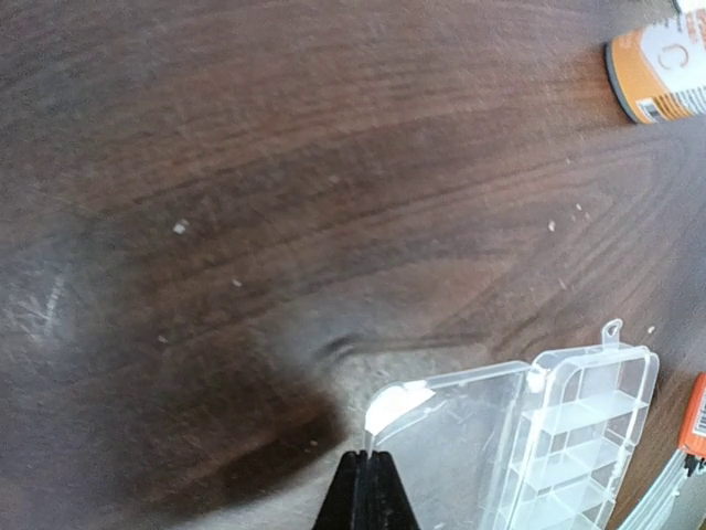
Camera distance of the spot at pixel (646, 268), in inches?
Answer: About 6.8 inches from the camera.
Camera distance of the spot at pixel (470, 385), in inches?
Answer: About 4.8 inches from the camera.
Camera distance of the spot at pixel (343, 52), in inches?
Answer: About 3.8 inches from the camera.
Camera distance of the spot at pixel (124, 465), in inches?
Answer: About 3.2 inches from the camera.
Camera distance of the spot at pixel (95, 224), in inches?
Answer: About 3.0 inches from the camera.
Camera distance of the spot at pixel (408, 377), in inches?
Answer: About 4.4 inches from the camera.
